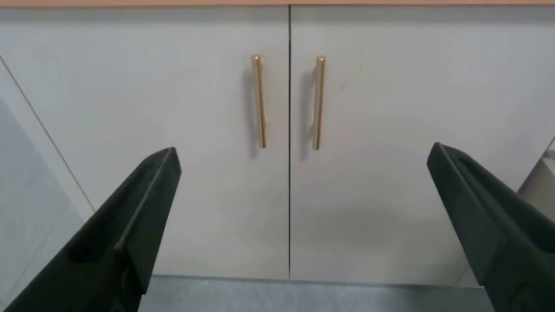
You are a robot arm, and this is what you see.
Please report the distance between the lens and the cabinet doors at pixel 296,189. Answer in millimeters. roughly 610 mm
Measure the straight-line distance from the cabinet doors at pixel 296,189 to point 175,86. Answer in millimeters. roughly 270 mm
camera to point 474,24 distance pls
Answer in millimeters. roughly 402 mm
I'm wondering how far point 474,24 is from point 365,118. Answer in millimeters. roughly 174 mm
